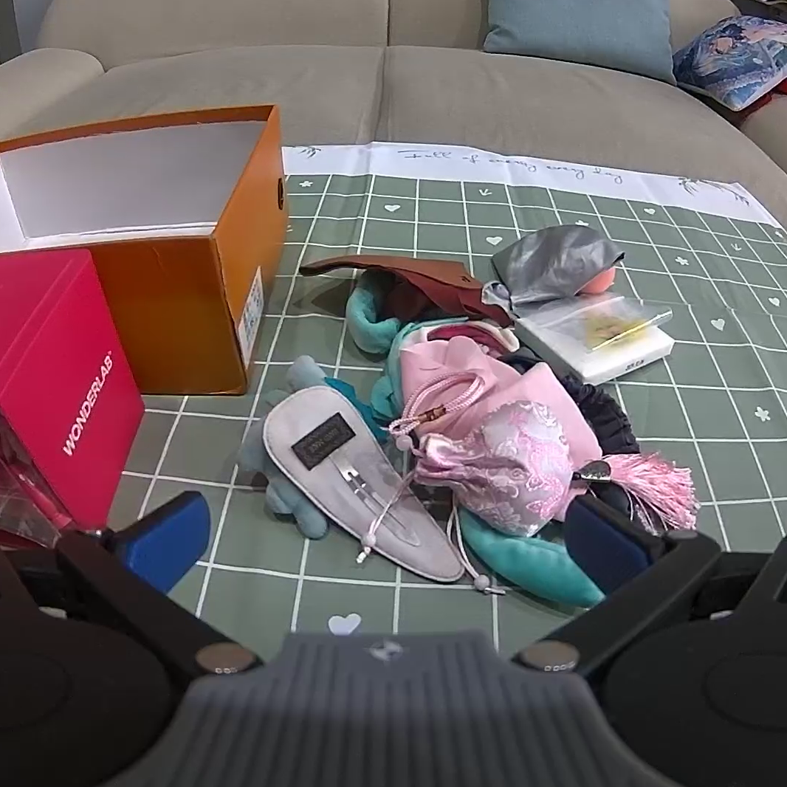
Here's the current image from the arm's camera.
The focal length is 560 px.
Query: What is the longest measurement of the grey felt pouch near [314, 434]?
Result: 0.116 m.
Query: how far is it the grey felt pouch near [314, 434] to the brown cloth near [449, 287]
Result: 0.139 m.
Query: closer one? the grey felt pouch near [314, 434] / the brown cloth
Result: The grey felt pouch.
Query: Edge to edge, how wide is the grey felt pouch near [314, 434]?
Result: 0.041 m.
